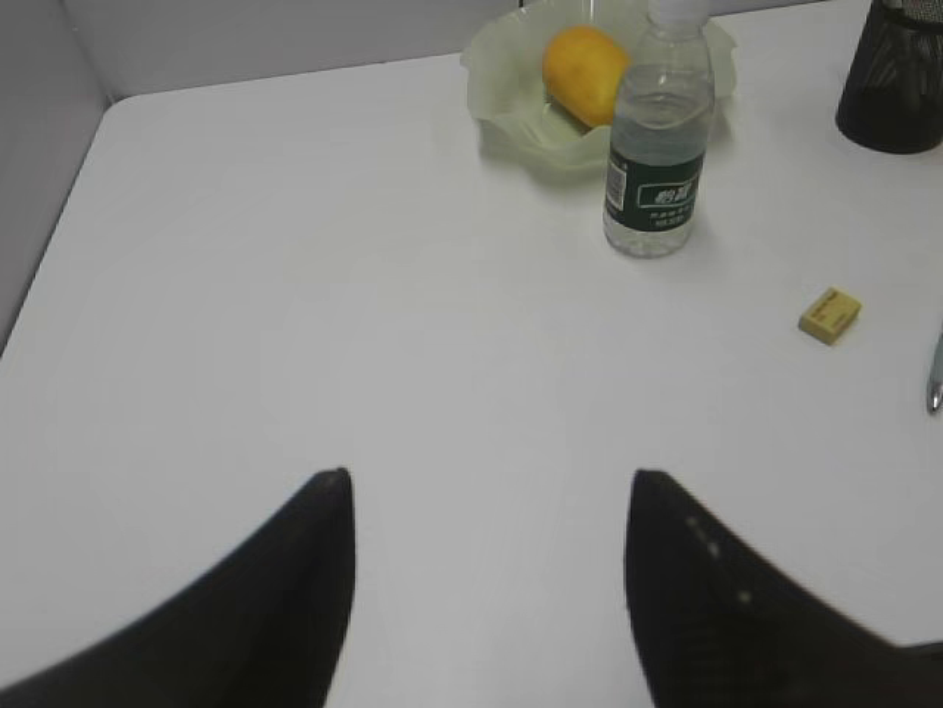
Prompt: Scanning upward from the bottom edge of the image, which of the yellow eraser at x=830, y=316 or the bottle at x=663, y=118 do you hit last?
Response: the bottle

Prompt: If an object at the centre and the yellow eraser at x=830, y=316 were listed from left to right, would the yellow eraser at x=830, y=316 be listed before or after the centre object?
Response: after

Prompt: Which side of the photo, bottom or top, should a crop start from so that the yellow eraser at x=830, y=316 disappears before the bottle at x=663, y=118?
Response: bottom

Prompt: Which direction word would guide someone correctly about where the bottle at x=663, y=118 is relative to the yellow eraser at x=830, y=316, right or left?
Response: left

Prompt: Relative to the bottle at x=663, y=118, is steering to the left a move toward or away from it?
Response: away from

